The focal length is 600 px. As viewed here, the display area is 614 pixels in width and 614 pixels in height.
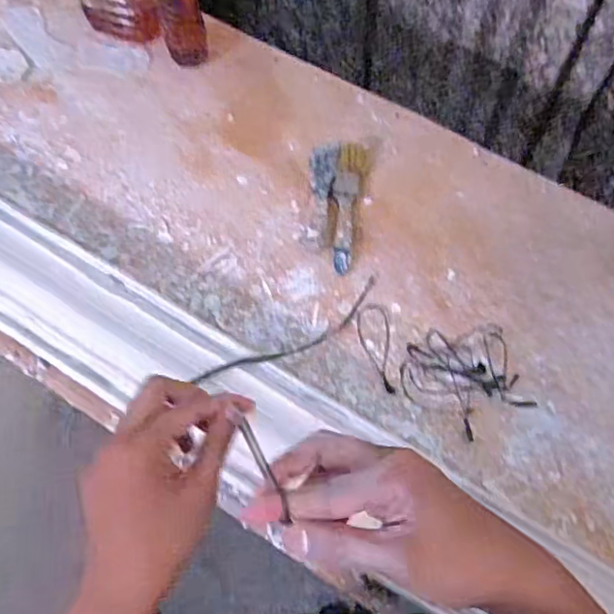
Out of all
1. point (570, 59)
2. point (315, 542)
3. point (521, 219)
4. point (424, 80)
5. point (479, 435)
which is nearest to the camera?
point (315, 542)

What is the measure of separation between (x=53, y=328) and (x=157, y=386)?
0.38 metres

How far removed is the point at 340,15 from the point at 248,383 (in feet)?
3.69

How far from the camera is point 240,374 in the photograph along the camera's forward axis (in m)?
0.67

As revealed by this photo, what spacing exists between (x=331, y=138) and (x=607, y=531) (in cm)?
60.8

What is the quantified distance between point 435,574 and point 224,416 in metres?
0.16

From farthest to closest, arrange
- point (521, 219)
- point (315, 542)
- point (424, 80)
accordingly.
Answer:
point (424, 80)
point (521, 219)
point (315, 542)

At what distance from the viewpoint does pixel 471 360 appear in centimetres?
72.8

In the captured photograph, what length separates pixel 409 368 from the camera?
2.387 feet

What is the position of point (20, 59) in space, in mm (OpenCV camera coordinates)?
(-438, -379, 914)

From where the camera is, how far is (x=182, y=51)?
0.85m

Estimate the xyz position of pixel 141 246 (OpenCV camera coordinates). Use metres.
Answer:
(-0.220, -0.081, 0.796)

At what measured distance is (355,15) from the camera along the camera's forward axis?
141.8cm

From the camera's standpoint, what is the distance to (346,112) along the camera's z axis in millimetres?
879

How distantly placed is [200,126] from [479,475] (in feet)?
2.02

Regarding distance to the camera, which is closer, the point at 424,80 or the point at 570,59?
the point at 570,59

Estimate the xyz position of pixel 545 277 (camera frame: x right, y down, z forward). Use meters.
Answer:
(0.311, -0.039, 0.774)

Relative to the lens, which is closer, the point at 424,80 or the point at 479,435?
the point at 479,435

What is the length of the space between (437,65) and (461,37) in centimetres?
9.9

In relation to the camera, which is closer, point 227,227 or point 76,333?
point 76,333

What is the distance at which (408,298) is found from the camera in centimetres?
76.7

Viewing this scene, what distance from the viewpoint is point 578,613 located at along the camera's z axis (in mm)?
335

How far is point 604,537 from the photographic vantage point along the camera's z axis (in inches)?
25.87
